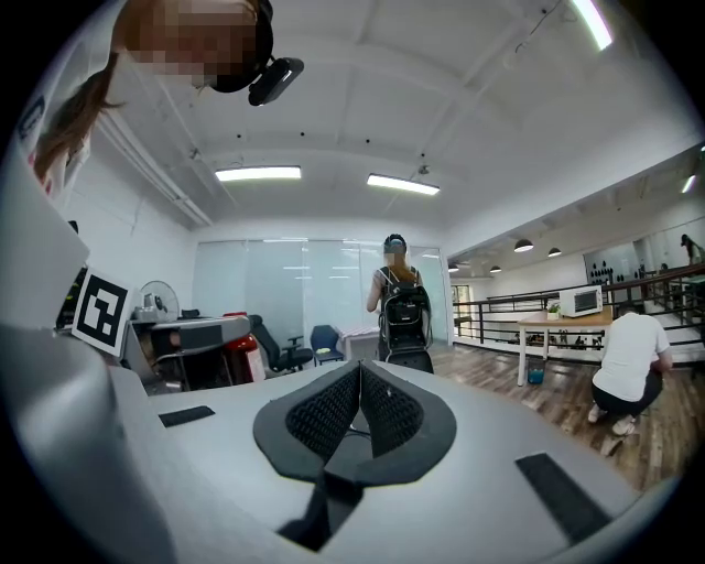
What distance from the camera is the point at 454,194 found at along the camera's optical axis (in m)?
3.333

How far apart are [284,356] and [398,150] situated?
12.554 feet

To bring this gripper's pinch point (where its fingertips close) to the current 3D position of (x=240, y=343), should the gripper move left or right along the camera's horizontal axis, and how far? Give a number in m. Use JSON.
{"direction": "left", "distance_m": 0.128}

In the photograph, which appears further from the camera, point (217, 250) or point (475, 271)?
point (475, 271)

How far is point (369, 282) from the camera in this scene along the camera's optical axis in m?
3.246

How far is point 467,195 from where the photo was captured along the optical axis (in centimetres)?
297.9

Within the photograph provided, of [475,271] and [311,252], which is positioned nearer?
[311,252]

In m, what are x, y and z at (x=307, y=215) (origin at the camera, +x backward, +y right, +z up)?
(-3.129, -1.038, 1.319)

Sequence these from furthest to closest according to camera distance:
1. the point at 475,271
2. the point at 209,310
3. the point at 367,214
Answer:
the point at 475,271 → the point at 367,214 → the point at 209,310

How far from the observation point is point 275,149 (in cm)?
204.8

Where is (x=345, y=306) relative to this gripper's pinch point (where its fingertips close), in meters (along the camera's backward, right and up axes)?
(-2.959, -0.260, -0.424)

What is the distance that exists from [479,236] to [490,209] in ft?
1.838

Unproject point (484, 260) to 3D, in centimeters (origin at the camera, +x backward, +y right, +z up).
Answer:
(-523.4, 452.4, 75.3)

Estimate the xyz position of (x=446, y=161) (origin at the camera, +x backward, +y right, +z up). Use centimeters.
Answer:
(-264.0, 170.4, 235.4)

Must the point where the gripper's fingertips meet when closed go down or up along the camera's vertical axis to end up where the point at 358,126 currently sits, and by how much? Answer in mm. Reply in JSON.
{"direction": "up", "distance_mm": 2453}

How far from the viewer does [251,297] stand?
265.2cm

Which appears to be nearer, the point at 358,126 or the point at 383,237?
the point at 358,126

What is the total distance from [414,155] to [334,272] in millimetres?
2691

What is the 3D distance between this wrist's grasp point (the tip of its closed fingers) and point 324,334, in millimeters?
2567

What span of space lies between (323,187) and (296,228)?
1103 mm

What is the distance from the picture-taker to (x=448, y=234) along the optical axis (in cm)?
367.7

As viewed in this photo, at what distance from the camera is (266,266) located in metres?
2.803

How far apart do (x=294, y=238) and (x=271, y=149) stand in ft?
5.237

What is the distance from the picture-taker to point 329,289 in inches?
119.68

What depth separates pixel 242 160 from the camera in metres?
2.159

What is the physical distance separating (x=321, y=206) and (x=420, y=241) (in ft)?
7.605

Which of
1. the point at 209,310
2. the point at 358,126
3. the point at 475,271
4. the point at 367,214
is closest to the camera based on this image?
the point at 358,126
